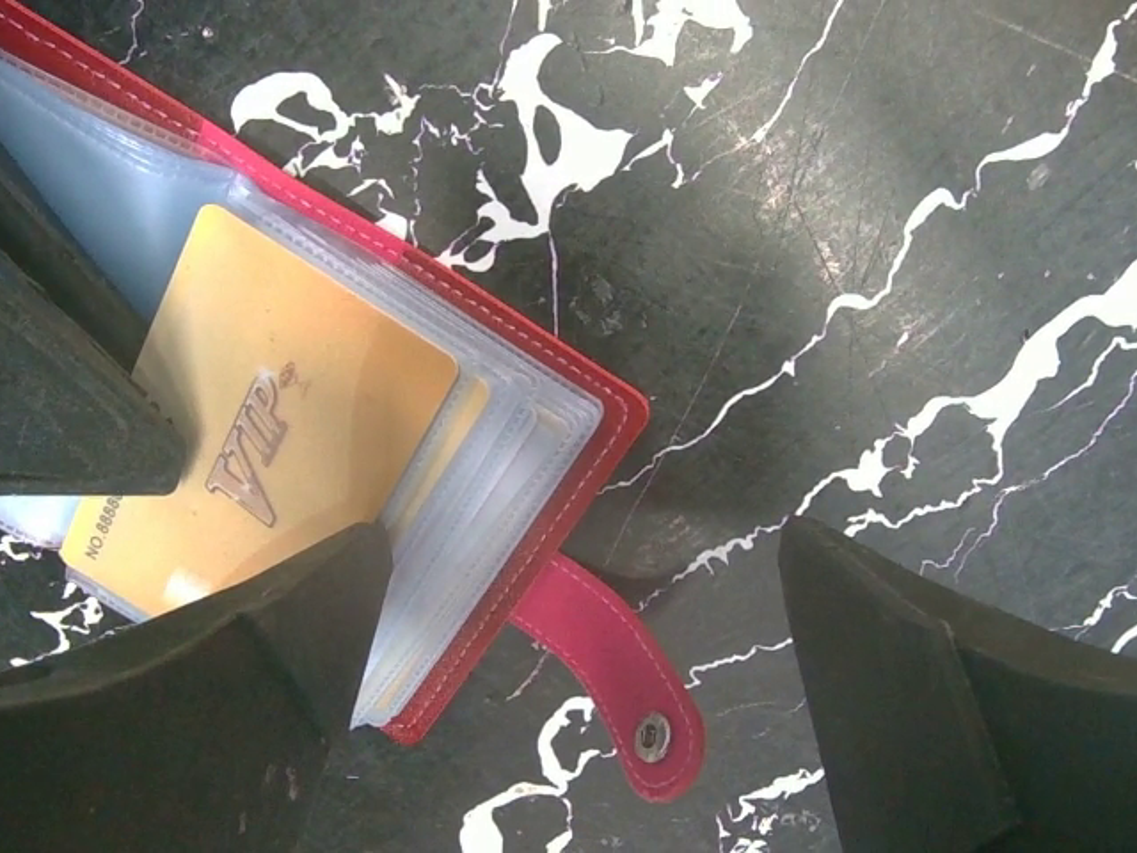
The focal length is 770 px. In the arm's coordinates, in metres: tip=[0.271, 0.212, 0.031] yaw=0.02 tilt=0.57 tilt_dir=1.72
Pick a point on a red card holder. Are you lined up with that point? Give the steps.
Red card holder: pixel (556, 603)
Going straight down, the gripper lands at: (583, 503)
Error right in the image ~ -0.005 m
Error up in the image ~ -0.024 m
Image right, in the arm's axes = (cos(yaw), sin(yaw)) = (cos(0.02), sin(0.02)) = (1.000, 0.020)
Image up, in the arm's axes = (-sin(yaw), cos(yaw)) = (-0.020, 1.000)
Move = error right * image right + error up * image up = -0.005 * (1.000, 0.020) + (-0.024) * (-0.020, 1.000) = (-0.005, -0.024) m
Goal = tip + move = (0.271, 0.212) + (-0.005, -0.024) = (0.266, 0.188) m
Length of the move = sqrt((-0.005)**2 + (-0.024)**2) = 0.025 m
Lined up (within 0.02 m)? 0.025 >= 0.02, so no
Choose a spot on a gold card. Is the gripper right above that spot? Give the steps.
Gold card: pixel (295, 382)
Going straight down, the gripper lands at: (583, 503)
Error right in the image ~ -0.051 m
Error up in the image ~ 0.030 m
Image right, in the arm's axes = (cos(yaw), sin(yaw)) = (cos(0.02), sin(0.02)) = (1.000, 0.020)
Image up, in the arm's axes = (-sin(yaw), cos(yaw)) = (-0.020, 1.000)
Move = error right * image right + error up * image up = -0.051 * (1.000, 0.020) + 0.030 * (-0.020, 1.000) = (-0.052, 0.029) m
Goal = tip + move = (0.271, 0.212) + (-0.052, 0.029) = (0.219, 0.241) m
Length of the move = sqrt((-0.052)**2 + 0.029**2) = 0.060 m
Lined up (within 0.02 m)? 0.060 >= 0.02, so no
